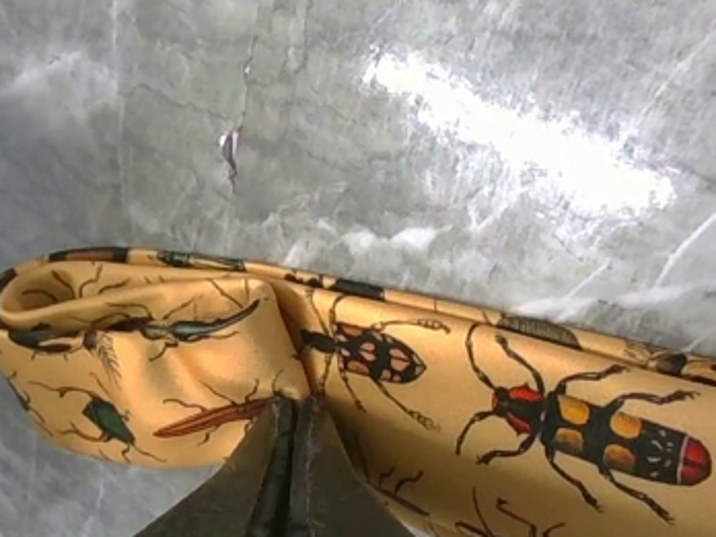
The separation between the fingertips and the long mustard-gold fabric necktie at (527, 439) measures 49mm.
